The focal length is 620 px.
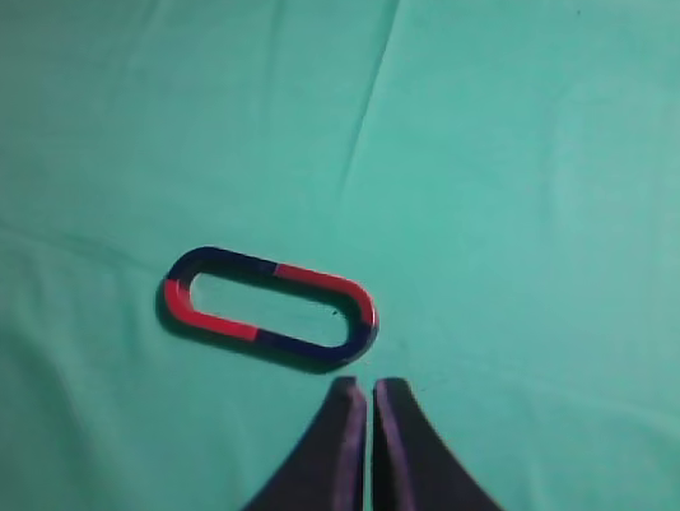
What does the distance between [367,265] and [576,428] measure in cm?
18.3

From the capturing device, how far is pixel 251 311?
48.1 cm

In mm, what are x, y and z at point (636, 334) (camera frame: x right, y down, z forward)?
(200, 53, 419)

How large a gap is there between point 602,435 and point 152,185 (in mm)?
393

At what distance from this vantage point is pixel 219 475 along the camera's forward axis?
0.453 meters

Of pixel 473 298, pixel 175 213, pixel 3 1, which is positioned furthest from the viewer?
pixel 3 1

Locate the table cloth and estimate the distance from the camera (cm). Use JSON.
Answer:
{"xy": [385, 68], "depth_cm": 51.3}

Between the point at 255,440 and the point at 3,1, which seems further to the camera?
the point at 3,1

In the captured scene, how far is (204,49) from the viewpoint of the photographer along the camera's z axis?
558 millimetres

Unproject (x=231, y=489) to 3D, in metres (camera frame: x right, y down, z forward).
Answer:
(-0.075, 0.163, 0.447)

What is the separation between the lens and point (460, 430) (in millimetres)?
428

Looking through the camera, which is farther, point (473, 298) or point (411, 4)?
point (411, 4)

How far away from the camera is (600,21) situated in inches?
18.90

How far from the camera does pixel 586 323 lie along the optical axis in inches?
16.84

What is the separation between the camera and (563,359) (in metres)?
0.425

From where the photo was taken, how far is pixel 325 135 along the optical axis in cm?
50.9

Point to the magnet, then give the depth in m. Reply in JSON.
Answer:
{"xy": [299, 347], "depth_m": 0.449}

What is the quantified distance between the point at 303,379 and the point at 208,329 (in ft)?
0.258

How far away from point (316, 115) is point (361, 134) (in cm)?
4.3
